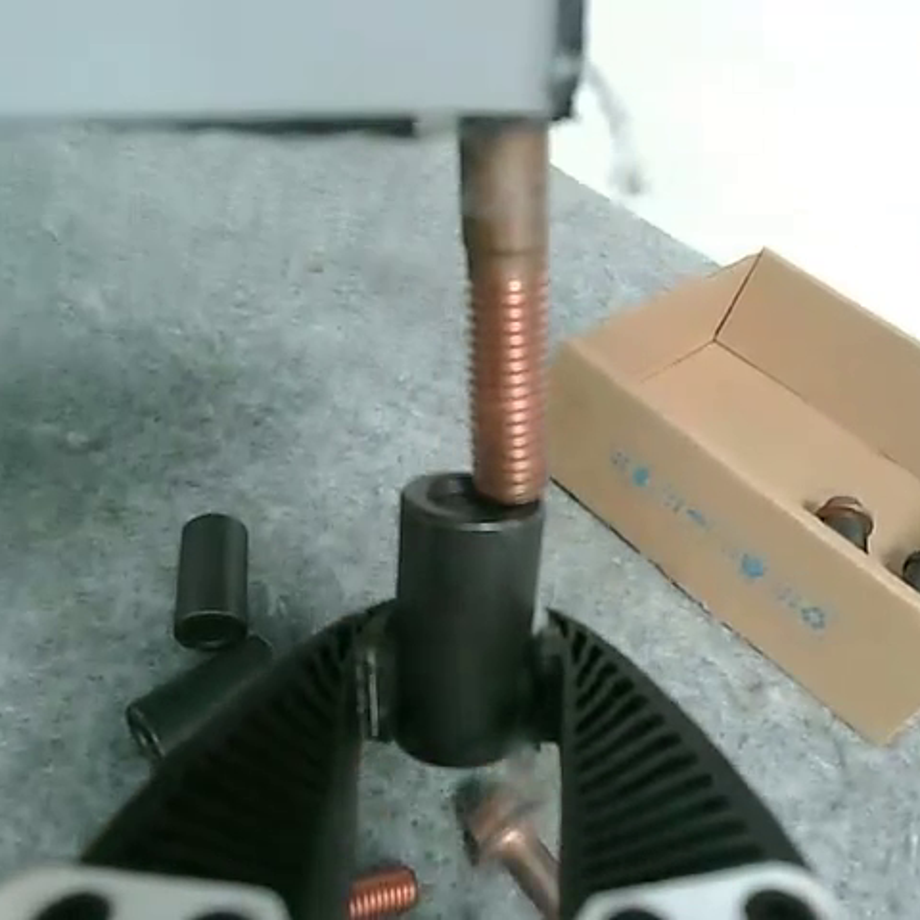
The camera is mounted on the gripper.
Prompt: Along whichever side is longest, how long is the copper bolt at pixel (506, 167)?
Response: About 44 mm.

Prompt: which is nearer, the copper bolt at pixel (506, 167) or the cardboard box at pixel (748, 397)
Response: The copper bolt.

